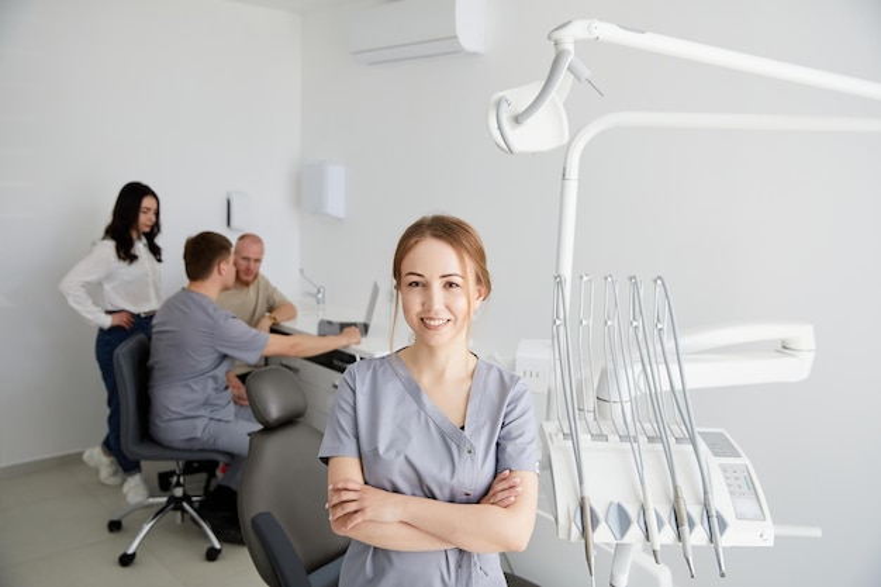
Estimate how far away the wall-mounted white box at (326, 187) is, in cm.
423.0
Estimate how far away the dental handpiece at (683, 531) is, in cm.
130.1
